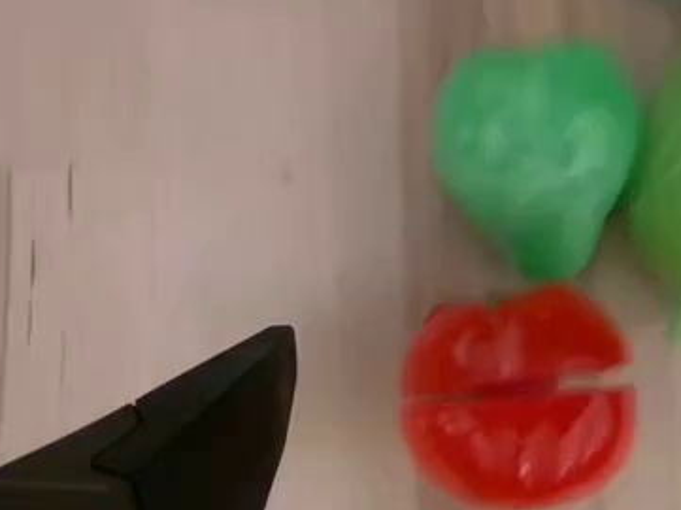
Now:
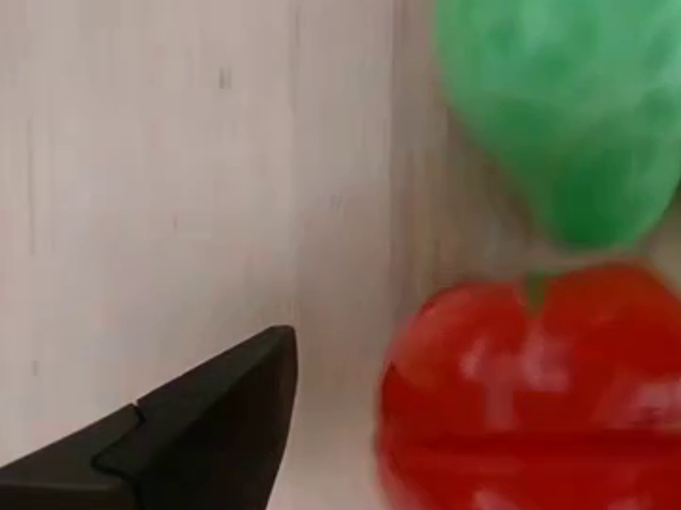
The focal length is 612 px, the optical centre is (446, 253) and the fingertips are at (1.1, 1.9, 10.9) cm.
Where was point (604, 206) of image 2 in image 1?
[547, 252]
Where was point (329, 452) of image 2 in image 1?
[373, 426]
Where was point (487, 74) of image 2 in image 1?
[464, 172]
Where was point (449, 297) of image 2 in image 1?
[443, 310]
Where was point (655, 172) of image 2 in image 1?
[576, 229]
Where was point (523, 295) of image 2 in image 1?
[490, 305]
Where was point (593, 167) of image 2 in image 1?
[536, 226]
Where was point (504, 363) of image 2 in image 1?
[483, 351]
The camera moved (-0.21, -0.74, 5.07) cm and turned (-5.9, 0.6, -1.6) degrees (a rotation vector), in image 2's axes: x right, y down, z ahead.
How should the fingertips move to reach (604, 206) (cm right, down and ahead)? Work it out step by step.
In image 1: (547, 252)
Lens distortion: small
Corrected for the turn = (547, 252) rotated by (5.9, -0.6, 1.6) degrees = (542, 192)
Shift in x = 542 - 604 = -62 px
Pixels from centre = 542 - 446 = 96 px
Depth = (focal length * move right - pixels from centre * move ahead) / shift = (612 * (-0.21) - 96 * 5.07) / (-62) = (-128.52 - 486.72) / (-62) = -615.24 / (-62) = 9.9 cm
Right of the camera = (x - centre x) * depth / focal length = (604 - 446) * 9.9 / 612 = 2.6 cm
Down from the camera = (y - centre y) * depth / focal length = (206 - 253) * 9.9 / 612 = -0.8 cm
From the fingertips = (right, down, depth) - fingertips = (2.6, -0.8, 9.9) - (1.1, 1.9, 10.9) = (1.5, -2.7, -1.0) cm
Between the fingers? no
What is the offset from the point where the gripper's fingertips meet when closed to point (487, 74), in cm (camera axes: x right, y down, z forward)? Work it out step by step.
In image 1: (464, 172)
Lens distortion: small
Corrected for the turn = (464, 172) rotated by (5.9, -0.6, 1.6) degrees = (461, 107)
Shift in y = 107 - 74 = 33 px
Pixels from centre = 107 - 253 = -146 px
Depth = (focal length * move down - pixels from centre * move ahead) / shift = (612 * (-0.74) - (-146) * 5.07) / 33 = (-452.88 - (-740.22)) / 33 = 287.34 / 33 = 8.7 cm
Right of the camera = (x - centre x) * depth / focal length = (487 - 446) * 8.7 / 612 = 0.6 cm
Down from the camera = (y - centre y) * depth / focal length = (74 - 253) * 8.7 / 612 = -2.5 cm
From the fingertips = (right, down, depth) - fingertips = (0.6, -2.5, 8.7) - (1.1, 1.9, 10.9) = (-0.5, -4.4, -2.2) cm
Between the fingers? no
